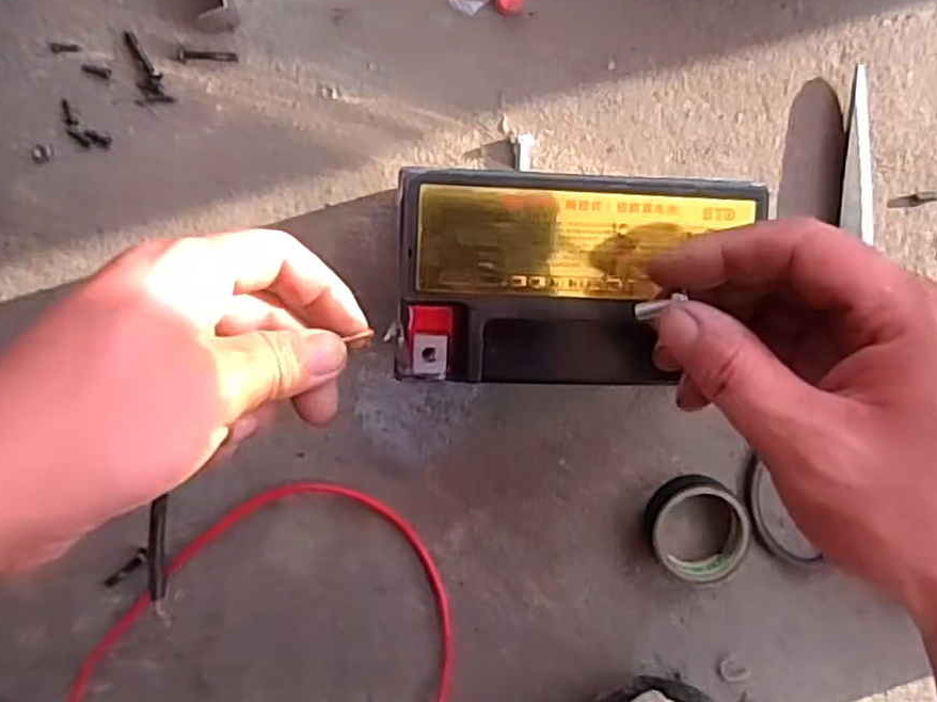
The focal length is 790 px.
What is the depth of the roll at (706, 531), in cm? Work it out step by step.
Endpoints: (696, 474), (696, 586)
Physical size ≈ 5.7 cm
Apparent size = 586 - 474 = 112 px
Depth = focal length * physical size / apparent size = 790 * 5.7 / 112 = 40.2 cm
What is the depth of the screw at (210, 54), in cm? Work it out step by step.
Endpoints: (175, 53), (238, 60)
Physical size ≈ 3.0 cm
Apparent size = sqrt((238 - 175)^2 + (60 - 53)^2) = 63 px
Depth = focal length * physical size / apparent size = 790 * 3.0 / 63 = 37.6 cm
